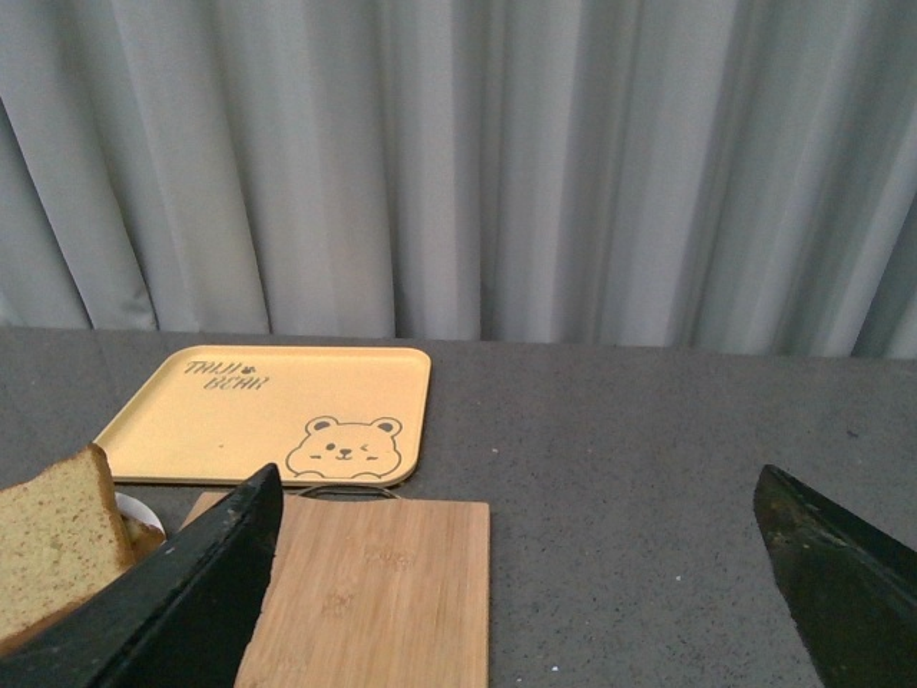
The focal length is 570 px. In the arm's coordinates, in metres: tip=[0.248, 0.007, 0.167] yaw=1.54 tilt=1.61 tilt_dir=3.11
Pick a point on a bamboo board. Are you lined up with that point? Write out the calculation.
Bamboo board: pixel (366, 602)
Going straight down, the gripper lands: below the image
Gap right in the image ~ -0.079 m
Gap up in the image ~ 0.178 m
Image right, in the arm's axes = (cos(yaw), sin(yaw)) = (cos(1.54), sin(1.54)) = (0.031, 1.000)
Image up, in the arm's axes = (-sin(yaw), cos(yaw)) = (-1.000, 0.031)
Move = gap right * image right + gap up * image up = -0.079 * (0.031, 1.000) + 0.178 * (-1.000, 0.031) = (-0.180, -0.073) m
New position = tip + move = (0.248, 0.007) + (-0.180, -0.073) = (0.068, -0.066) m
Length of the move = sqrt((-0.180)**2 + (-0.073)**2) = 0.194 m
Lined up (within 0.02 m)? 0.194 >= 0.02, so no
